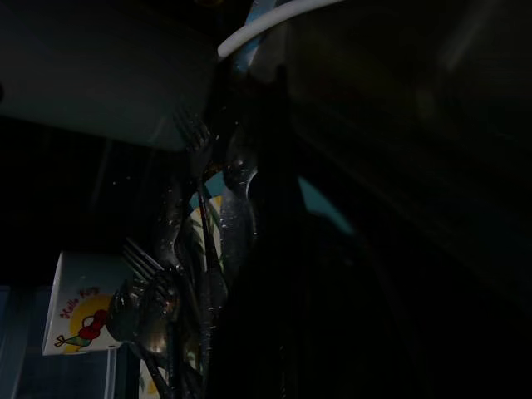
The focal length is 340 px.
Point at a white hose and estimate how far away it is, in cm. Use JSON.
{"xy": [233, 45], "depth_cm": 28.7}
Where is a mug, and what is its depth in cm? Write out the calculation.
Location: (87, 278)
Edge pixels: (80, 353), (96, 254)
Size in the image = sqrt((96 - 80)^2 + (353 - 254)^2) = 100 px
Actual size: about 8.0 cm
Depth = focal length * actual size / size in the image = 340 * 8.0 / 100 = 27.2 cm
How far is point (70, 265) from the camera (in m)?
0.275
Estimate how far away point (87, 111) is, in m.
0.254
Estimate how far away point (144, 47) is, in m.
0.254
